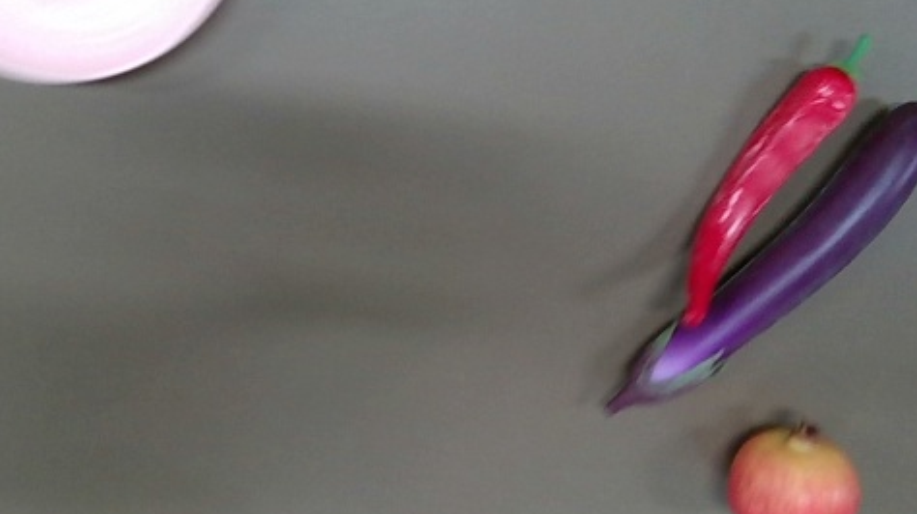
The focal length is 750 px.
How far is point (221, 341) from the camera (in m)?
0.47
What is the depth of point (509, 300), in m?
0.47
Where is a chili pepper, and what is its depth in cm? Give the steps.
Location: (813, 107)
Edges: (739, 155), (782, 185)
Apparent span = sqrt((782 - 739)^2 + (185 - 155)^2) = 52 px
True span ≈ 2.9 cm
Distance = focal length * true span / apparent span = 750 * 2.9 / 52 = 41.8 cm
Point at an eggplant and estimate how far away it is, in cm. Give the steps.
Location: (879, 174)
Edges: (760, 250), (806, 297)
Apparent span = sqrt((806 - 760)^2 + (297 - 250)^2) = 66 px
True span ≈ 3.8 cm
Distance = focal length * true span / apparent span = 750 * 3.8 / 66 = 43.2 cm
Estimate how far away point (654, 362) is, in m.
0.47
